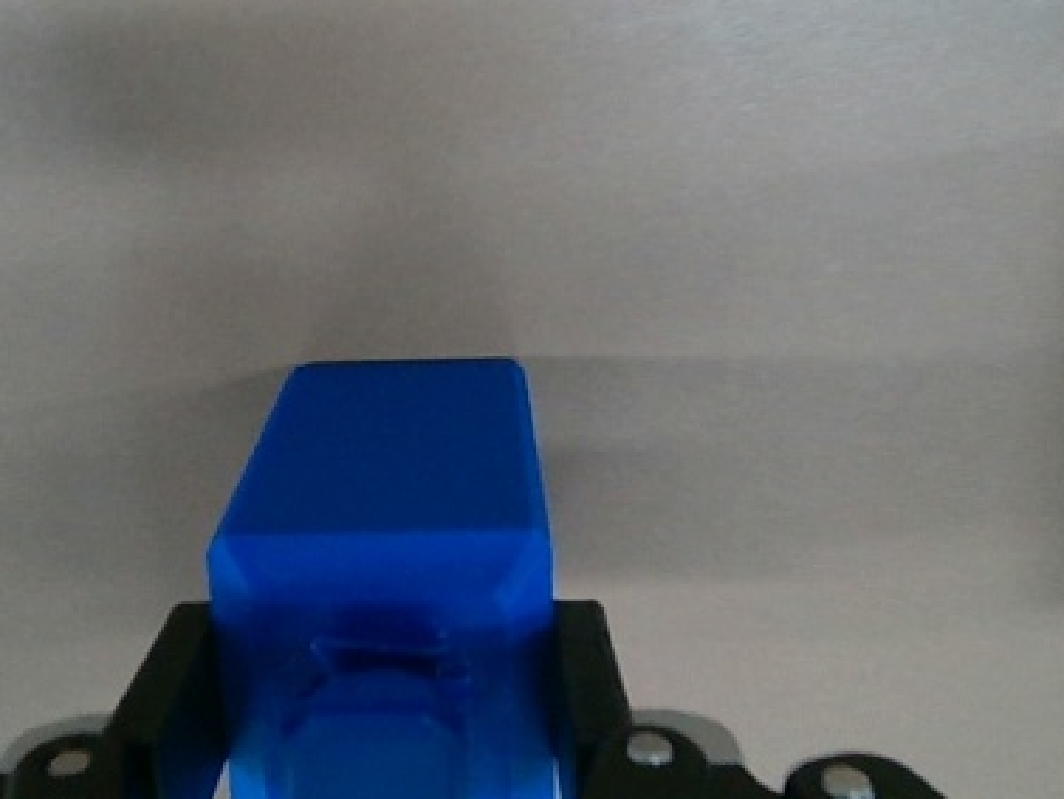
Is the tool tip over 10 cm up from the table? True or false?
false
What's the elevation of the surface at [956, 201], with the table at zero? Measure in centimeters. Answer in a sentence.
Measured up from the table, the surface at [956, 201] is at 0.0 cm.
